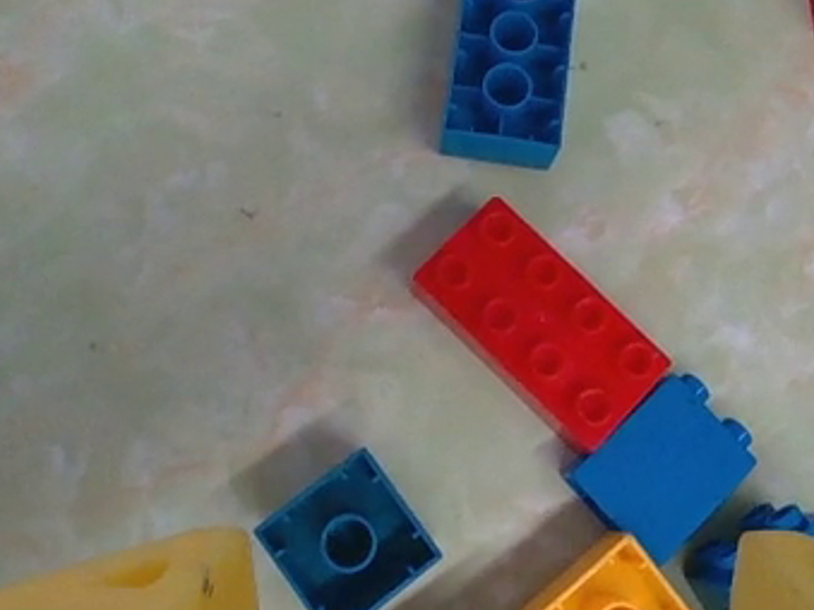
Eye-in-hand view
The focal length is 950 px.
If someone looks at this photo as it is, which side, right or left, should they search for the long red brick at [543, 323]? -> right
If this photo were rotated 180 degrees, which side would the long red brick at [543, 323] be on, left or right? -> left
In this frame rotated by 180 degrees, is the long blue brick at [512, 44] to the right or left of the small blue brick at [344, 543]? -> left
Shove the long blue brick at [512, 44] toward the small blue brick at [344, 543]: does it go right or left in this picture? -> left
